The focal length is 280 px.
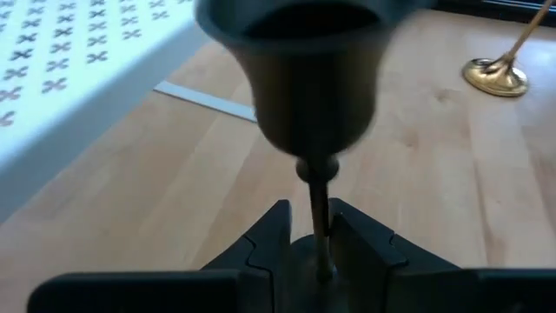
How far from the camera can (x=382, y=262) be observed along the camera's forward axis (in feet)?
0.201

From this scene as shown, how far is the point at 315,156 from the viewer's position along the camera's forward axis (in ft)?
0.242

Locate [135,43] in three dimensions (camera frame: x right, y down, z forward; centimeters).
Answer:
(-4.9, -3.9, 9.5)

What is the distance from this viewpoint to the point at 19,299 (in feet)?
0.555

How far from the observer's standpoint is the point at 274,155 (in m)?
0.245

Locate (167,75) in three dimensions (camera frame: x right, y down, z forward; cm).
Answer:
(-4.0, -3.0, 9.9)

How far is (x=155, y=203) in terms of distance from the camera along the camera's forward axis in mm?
212

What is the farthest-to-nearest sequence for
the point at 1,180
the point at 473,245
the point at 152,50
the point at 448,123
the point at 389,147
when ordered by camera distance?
the point at 448,123, the point at 389,147, the point at 473,245, the point at 152,50, the point at 1,180

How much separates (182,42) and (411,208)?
193 millimetres

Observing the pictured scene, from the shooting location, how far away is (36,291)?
36mm

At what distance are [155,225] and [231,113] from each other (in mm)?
126

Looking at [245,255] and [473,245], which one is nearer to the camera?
[245,255]

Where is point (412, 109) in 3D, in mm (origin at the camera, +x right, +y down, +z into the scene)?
(135, -50, 286)

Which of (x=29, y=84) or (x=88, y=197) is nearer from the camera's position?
(x=29, y=84)

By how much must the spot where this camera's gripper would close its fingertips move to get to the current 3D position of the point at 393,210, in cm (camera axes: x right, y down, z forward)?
(7.6, 2.0, 10.3)

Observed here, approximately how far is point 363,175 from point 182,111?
182 mm

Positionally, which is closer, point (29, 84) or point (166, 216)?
point (29, 84)

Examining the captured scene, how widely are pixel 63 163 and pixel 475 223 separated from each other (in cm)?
24.7

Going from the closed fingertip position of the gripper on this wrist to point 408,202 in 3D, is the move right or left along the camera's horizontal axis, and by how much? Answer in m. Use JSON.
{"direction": "right", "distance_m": 0.090}

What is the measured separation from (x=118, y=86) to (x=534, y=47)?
0.496 m

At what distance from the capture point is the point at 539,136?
266 mm

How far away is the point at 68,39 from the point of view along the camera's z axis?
95mm

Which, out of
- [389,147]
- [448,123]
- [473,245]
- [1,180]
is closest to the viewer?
[1,180]

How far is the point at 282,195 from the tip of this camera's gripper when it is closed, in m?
0.110

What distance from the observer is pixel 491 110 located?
288 millimetres

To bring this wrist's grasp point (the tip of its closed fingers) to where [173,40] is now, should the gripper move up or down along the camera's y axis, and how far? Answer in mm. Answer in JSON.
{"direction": "up", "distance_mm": 61}

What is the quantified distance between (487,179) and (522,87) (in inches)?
6.02
